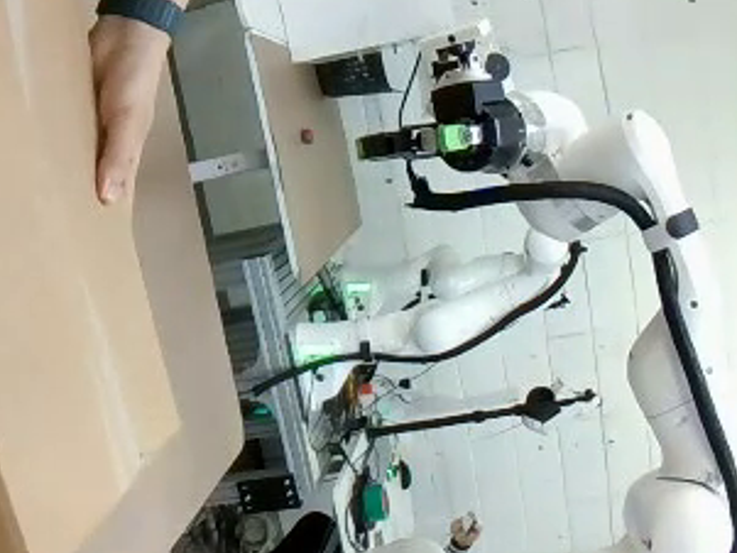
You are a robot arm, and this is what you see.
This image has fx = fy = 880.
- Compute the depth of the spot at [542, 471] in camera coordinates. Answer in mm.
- Around 3467 millimetres
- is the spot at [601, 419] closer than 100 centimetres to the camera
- No
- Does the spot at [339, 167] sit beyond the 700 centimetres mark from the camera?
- No
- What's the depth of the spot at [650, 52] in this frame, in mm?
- Around 3130 millimetres
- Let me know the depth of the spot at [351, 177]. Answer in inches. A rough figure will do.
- Around 117 inches
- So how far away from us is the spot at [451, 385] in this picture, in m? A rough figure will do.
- Around 3.41 metres
